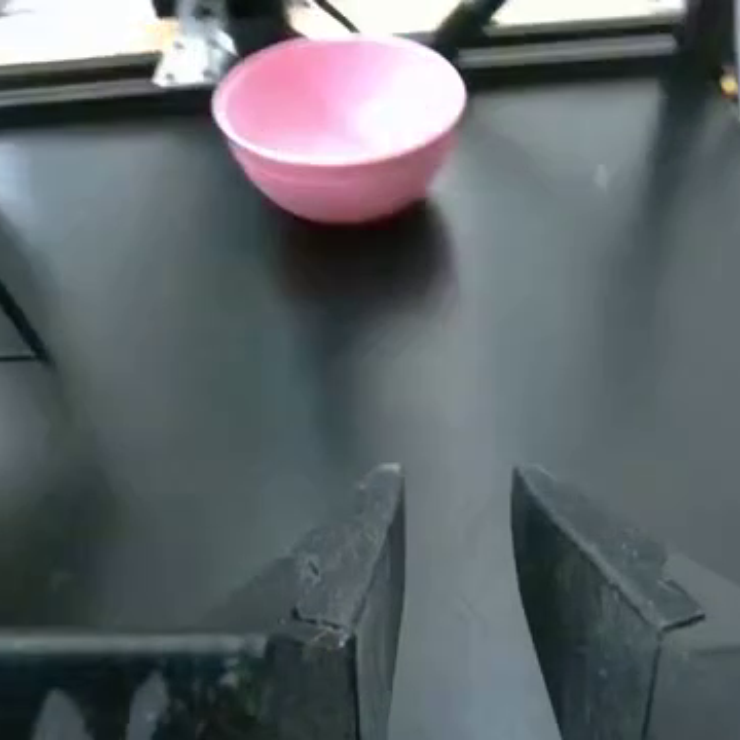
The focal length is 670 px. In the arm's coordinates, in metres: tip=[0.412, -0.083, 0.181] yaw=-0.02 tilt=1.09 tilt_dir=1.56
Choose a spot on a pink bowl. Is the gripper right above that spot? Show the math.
Pink bowl: at (342, 124)
Going straight down, the gripper lands: below the image
Gap right in the image ≈ -0.053 m
Gap up in the image ≈ 0.382 m
Image right, in the arm's axes = (cos(yaw), sin(yaw)) = (cos(-0.02), sin(-0.02)) = (1.000, -0.020)
Image up, in the arm's axes = (-sin(yaw), cos(yaw)) = (0.020, 1.000)
Move = gap right × image right + gap up × image up = -0.053 × (1.000, -0.020) + 0.382 × (0.020, 1.000) = (-0.045, 0.383) m
Target = tip + move = (0.412, -0.083) + (-0.045, 0.383) = (0.367, 0.300) m
Length of the move = √((-0.045)² + 0.383²) = 0.386 m
Lined up (within 0.02 m)? 0.386 ≥ 0.02, so no
